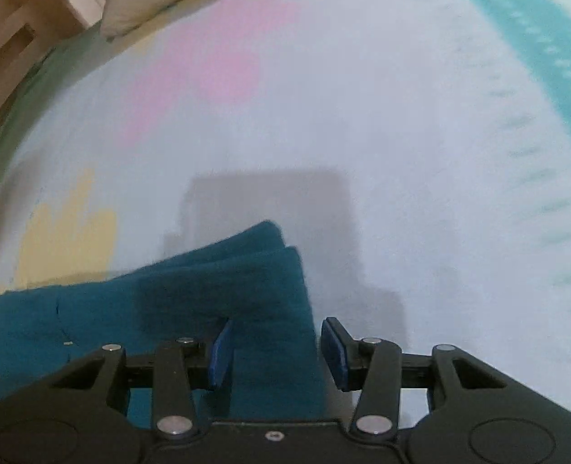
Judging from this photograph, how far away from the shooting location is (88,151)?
0.32 m

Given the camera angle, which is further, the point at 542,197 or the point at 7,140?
the point at 7,140

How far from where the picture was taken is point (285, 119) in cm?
23.0

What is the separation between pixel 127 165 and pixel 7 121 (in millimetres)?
819

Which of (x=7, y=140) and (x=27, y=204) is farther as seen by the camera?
(x=7, y=140)

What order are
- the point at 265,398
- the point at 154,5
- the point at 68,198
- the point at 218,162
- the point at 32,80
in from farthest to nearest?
the point at 32,80 > the point at 154,5 > the point at 68,198 > the point at 218,162 > the point at 265,398

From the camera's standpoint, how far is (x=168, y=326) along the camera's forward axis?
0.15 m

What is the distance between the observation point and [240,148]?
23.1cm

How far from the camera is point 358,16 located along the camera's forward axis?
0.26 m

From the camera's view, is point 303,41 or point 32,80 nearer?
point 303,41

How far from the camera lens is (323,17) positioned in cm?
27.3

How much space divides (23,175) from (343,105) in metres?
0.45

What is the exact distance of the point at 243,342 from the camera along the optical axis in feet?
0.45

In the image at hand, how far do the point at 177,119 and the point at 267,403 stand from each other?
0.795 ft

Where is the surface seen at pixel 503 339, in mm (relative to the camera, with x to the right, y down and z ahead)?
(99, 47, 124)

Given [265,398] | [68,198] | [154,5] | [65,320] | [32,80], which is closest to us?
[265,398]

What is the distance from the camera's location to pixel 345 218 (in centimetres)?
18.1

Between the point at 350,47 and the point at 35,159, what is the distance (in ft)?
1.42

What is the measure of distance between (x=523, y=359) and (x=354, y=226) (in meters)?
0.11

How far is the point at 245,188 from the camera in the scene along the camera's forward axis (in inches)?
8.38

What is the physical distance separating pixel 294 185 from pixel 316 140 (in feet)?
0.12

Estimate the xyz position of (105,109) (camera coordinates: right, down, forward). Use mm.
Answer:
(-215, -151, 348)

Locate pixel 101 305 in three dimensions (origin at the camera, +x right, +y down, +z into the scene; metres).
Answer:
(-0.103, 0.040, 0.166)
